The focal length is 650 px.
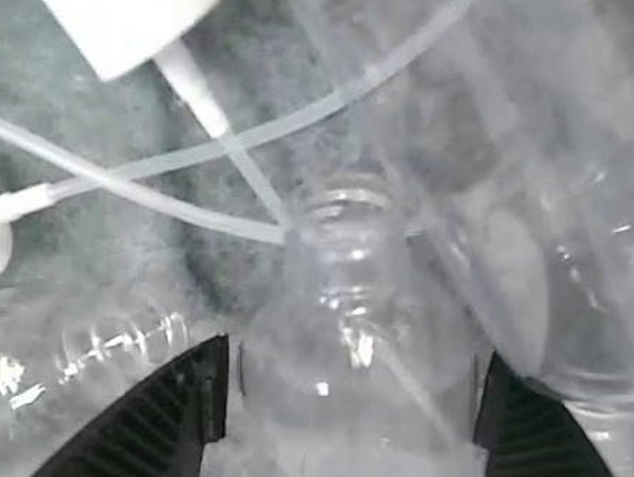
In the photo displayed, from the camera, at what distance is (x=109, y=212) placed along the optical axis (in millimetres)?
133

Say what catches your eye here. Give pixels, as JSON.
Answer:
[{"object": "uncapped bottle", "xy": [353, 329]}]

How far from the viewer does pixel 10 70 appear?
0.121m

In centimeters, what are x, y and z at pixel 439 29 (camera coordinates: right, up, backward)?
(2.1, 3.5, -11.2)

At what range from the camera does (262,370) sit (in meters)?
0.126

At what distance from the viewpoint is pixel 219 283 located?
0.455 ft

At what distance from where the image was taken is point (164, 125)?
12.3cm

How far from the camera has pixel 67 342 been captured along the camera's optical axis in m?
0.148

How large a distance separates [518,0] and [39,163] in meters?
0.093

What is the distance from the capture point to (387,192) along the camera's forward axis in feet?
0.412

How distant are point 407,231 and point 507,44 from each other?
1.50 inches

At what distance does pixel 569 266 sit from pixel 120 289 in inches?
3.68

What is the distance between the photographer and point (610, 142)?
0.119 m

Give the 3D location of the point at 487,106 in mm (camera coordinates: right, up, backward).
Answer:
(30, 23, -117)

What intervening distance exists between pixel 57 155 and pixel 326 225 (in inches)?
2.11
